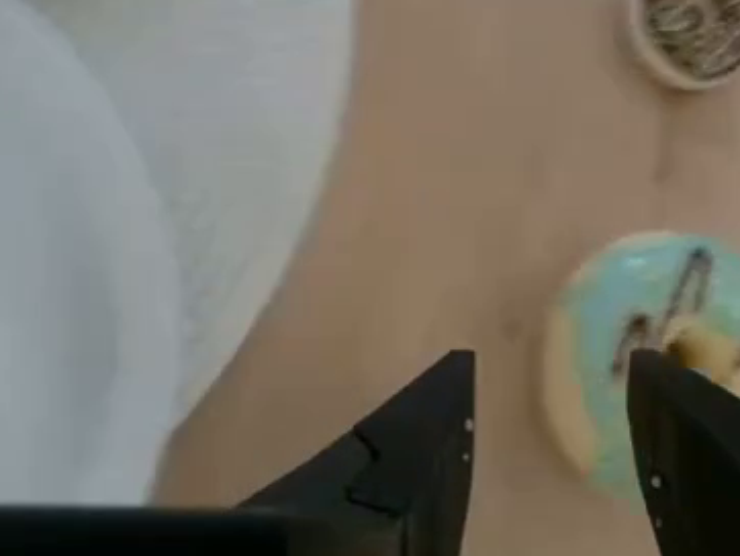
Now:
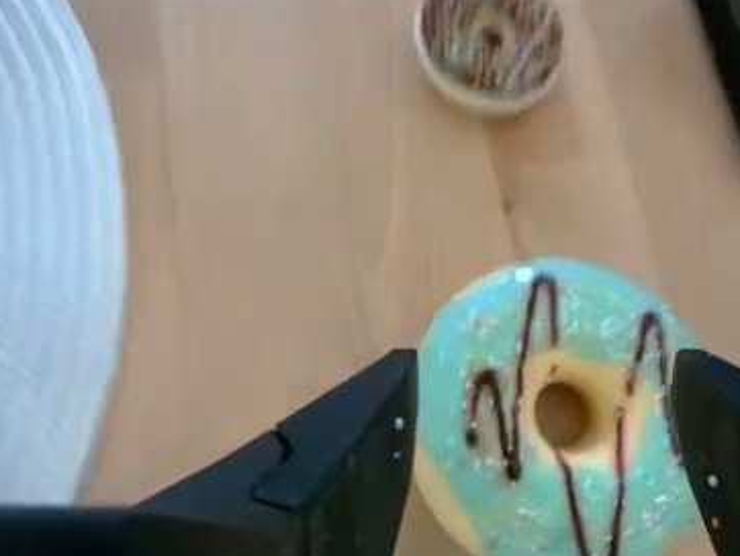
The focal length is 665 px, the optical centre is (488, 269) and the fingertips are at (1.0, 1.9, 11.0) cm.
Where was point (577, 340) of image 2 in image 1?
[712, 312]
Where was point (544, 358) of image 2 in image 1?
[680, 320]
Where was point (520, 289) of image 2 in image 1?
[680, 256]
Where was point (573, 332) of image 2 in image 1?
[712, 304]
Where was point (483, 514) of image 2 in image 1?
[605, 432]
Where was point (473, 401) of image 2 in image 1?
[623, 339]
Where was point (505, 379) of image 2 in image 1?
[653, 327]
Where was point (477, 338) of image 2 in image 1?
[639, 287]
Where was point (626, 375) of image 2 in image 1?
[738, 353]
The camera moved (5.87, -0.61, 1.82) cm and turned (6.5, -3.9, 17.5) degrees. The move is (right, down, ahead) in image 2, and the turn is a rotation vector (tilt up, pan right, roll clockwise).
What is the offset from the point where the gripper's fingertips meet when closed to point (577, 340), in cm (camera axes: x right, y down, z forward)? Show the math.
Same point in image 1: (712, 312)
Lens distortion: small
Corrected for the turn = (712, 312) rotated by (-6.5, 3.9, -17.5) degrees = (779, 310)
Shift in x = 779 - 577 = 202 px
Pixels from centre = 779 - 488 = 291 px
Depth = (focal length · move right - pixels from centre · move ahead) / shift = (665 · 5.87 - 291 · 1.82) / 202 = (3903.55 - 529.62) / 202 = 3373.93 / 202 = 16.7 cm
Right of the camera = (x - centre x) · depth / focal length = (577 - 488) · 16.7 / 665 = 2.2 cm
Down from the camera = (y - centre y) · depth / focal length = (340 - 269) · 16.7 / 665 = 1.8 cm
Offset = (right, down, depth) - fingertips = (2.2, 1.8, 16.7) - (1.0, 1.9, 11.0) = (1.2, -0.1, 5.7) cm
Between the fingers? no
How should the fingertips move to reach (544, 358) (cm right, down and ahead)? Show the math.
Same point in image 1: (680, 320)
Lens distortion: small
Corrected for the turn = (680, 320) rotated by (-6.5, 3.9, -17.5) degrees = (750, 328)
Shift in x = 750 - 544 = 206 px
Pixels from centre = 750 - 488 = 262 px
Depth = (focal length · move right - pixels from centre · move ahead) / shift = (665 · 5.87 - 262 · 1.82) / 206 = (3903.55 - 476.84) / 206 = 3426.71 / 206 = 16.6 cm
Right of the camera = (x - centre x) · depth / focal length = (544 - 488) · 16.6 / 665 = 1.4 cm
Down from the camera = (y - centre y) · depth / focal length = (358 - 269) · 16.6 / 665 = 2.2 cm
Offset = (right, down, depth) - fingertips = (1.4, 2.2, 16.6) - (1.0, 1.9, 11.0) = (0.4, 0.3, 5.6) cm
Between the fingers? no
